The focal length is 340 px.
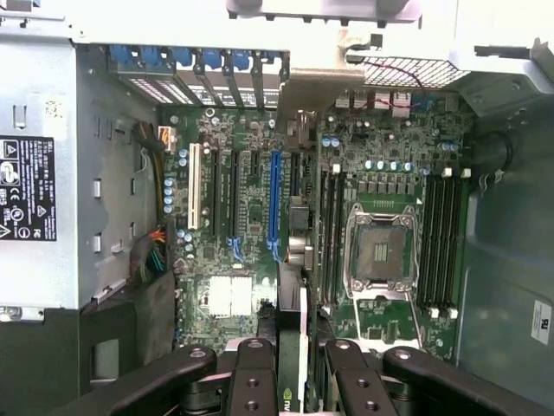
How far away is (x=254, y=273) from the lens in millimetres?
362

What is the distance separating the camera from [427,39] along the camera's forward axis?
200mm

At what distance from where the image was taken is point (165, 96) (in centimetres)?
30.7

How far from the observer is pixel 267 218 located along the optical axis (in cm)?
35.8

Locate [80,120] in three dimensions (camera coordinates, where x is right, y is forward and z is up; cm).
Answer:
(-12.2, 21.0, 5.7)

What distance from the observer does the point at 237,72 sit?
0.788ft

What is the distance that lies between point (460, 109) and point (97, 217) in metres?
0.349

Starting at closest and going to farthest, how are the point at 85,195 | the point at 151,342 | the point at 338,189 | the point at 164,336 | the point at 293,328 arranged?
1. the point at 293,328
2. the point at 85,195
3. the point at 151,342
4. the point at 164,336
5. the point at 338,189

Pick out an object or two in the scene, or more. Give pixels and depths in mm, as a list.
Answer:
- motherboard [389,173]: 356 mm
- cpu socket [381,251]: 362 mm

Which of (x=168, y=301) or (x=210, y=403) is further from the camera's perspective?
(x=168, y=301)

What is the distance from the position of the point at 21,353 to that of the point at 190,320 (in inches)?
6.62

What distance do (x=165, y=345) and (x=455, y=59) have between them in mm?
332

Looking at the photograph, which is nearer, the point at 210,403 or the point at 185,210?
the point at 210,403

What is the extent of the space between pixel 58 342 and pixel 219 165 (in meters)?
0.204

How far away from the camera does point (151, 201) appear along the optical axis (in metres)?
0.340

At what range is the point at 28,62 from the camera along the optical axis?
0.660 feet

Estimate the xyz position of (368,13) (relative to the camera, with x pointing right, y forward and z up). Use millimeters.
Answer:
(97, 357, 210)

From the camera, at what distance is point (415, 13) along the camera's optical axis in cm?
35.7
